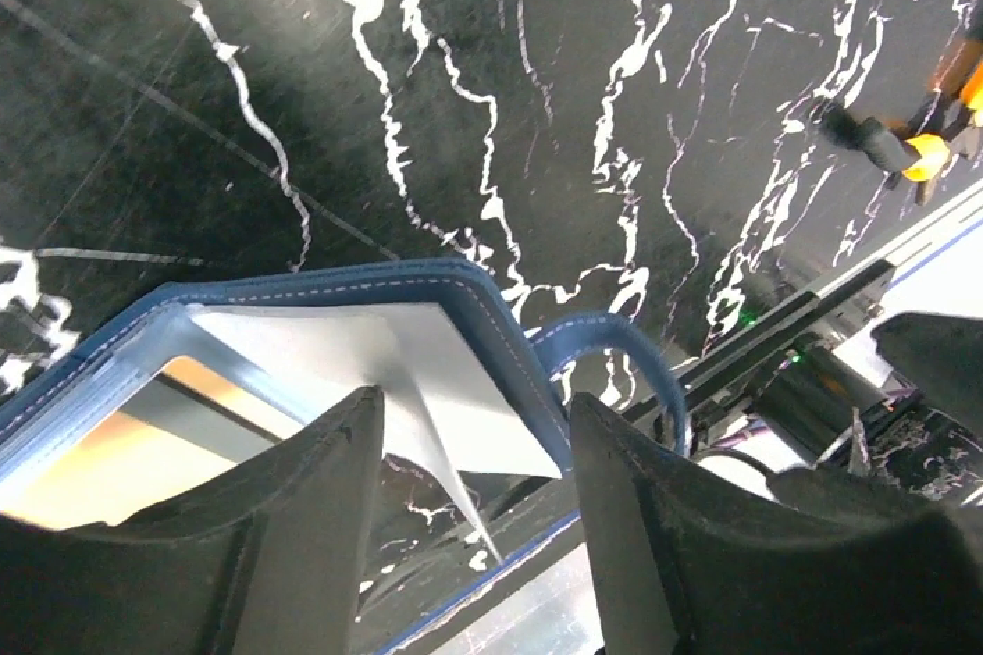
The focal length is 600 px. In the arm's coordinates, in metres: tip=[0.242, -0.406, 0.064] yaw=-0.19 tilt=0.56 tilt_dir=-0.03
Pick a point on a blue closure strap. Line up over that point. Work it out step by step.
Blue closure strap: pixel (590, 331)
Spot straight below the gripper: (473, 398)
Error right in the picture ≈ 0.029 m
Error up in the picture ≈ 0.015 m
Picture right, in the arm's axes = (cos(yaw), sin(yaw)) = (cos(-0.19), sin(-0.19)) = (0.982, -0.189)
Picture up, in the arm's axes = (-sin(yaw), cos(yaw)) = (0.189, 0.982)
Move = error right · picture right + error up · picture up = 0.029 · (0.982, -0.189) + 0.015 · (0.189, 0.982) = (0.031, 0.009) m
New position = tip + move = (0.242, -0.406) + (0.031, 0.009) = (0.273, -0.397) m
Distance to move = √(0.031² + 0.009²) = 0.032 m
Lined up before moving (within 0.02 m)? 0.032 ≥ 0.02, so no
